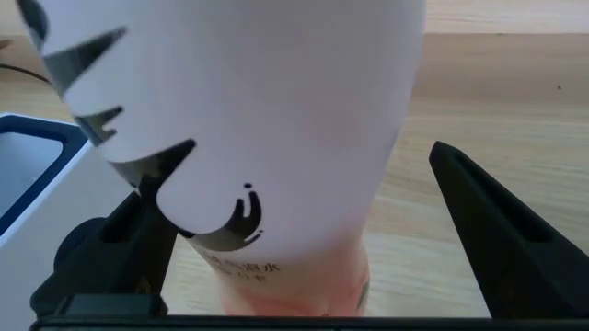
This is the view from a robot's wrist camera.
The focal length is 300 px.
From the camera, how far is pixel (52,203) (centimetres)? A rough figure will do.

About 12 cm.

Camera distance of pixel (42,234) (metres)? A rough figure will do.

About 0.12 m.

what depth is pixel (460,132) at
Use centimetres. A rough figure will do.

About 22 cm.

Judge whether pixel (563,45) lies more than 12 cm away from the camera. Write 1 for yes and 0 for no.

1

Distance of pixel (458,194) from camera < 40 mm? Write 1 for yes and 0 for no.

0

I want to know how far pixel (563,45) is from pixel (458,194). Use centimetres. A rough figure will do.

About 31 cm.

